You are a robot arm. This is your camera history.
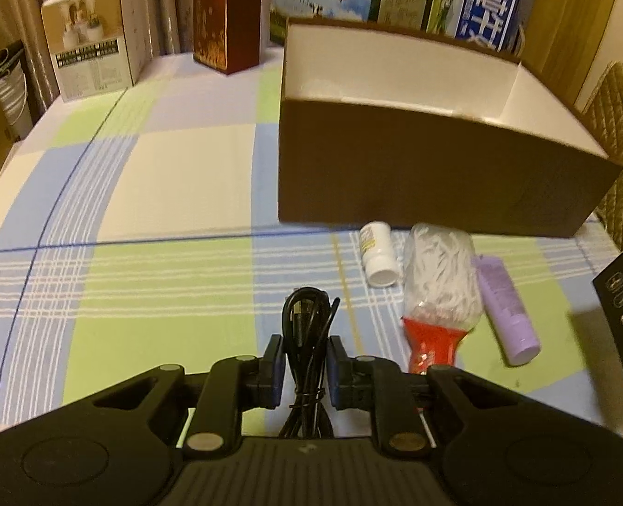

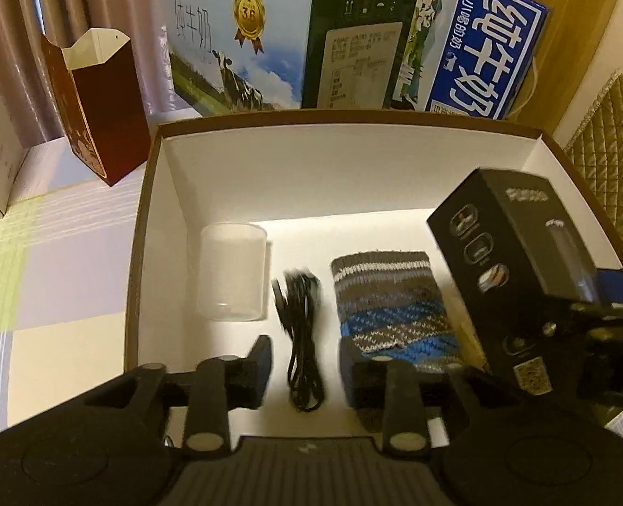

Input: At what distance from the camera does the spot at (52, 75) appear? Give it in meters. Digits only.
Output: 0.239
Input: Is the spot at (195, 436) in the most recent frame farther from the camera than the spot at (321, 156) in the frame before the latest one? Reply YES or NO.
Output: NO
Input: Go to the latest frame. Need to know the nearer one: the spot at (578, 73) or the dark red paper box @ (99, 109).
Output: dark red paper box @ (99, 109)
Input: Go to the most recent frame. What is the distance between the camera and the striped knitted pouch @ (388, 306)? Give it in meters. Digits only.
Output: 0.253
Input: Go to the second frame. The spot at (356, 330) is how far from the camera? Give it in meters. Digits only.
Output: 0.242
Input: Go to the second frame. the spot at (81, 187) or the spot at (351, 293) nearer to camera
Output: spot at (351, 293)
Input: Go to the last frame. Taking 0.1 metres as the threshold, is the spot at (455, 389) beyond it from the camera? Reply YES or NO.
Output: NO
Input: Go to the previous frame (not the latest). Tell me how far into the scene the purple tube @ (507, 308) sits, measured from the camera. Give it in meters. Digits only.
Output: 0.238
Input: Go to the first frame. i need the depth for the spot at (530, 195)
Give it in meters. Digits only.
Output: 0.272
